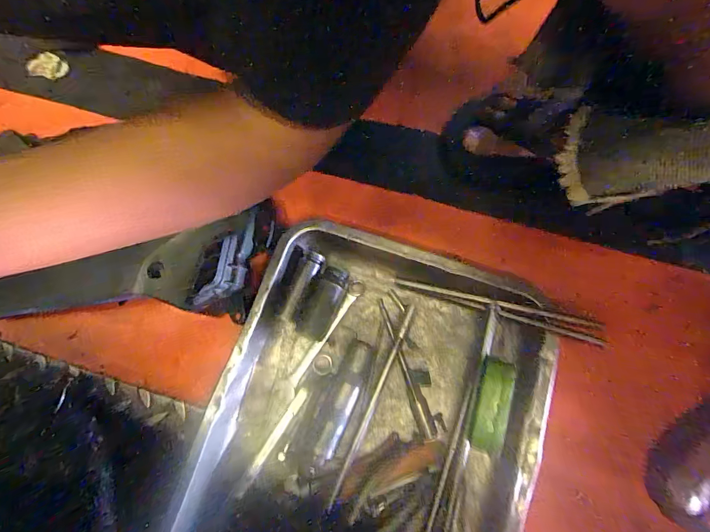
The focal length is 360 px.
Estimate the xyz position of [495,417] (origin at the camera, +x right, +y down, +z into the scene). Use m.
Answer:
(0.116, 0.126, 0.296)

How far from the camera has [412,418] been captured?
0.375m

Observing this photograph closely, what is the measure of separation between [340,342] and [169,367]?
0.194 metres

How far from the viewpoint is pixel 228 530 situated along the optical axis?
34.1cm

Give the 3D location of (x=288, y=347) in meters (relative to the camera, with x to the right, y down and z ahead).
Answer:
(-0.073, 0.089, 0.389)

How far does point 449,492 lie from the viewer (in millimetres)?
332

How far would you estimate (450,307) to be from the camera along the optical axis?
0.392 metres

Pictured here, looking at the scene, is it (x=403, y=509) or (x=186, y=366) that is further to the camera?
(x=186, y=366)

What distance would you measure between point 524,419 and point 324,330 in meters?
0.211

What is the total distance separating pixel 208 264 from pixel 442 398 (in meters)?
0.280

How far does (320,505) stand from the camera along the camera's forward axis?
1.113 ft

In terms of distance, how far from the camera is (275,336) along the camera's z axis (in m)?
0.386

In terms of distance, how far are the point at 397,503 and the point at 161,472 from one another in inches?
9.25

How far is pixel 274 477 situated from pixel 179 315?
20.9 centimetres

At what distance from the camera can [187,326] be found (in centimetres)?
42.1

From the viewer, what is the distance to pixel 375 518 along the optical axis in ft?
1.106

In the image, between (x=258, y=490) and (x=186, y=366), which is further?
(x=186, y=366)

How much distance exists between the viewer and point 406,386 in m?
0.384

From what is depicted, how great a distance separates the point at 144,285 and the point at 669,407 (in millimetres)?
528

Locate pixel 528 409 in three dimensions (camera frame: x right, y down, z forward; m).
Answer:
(0.162, 0.135, 0.333)
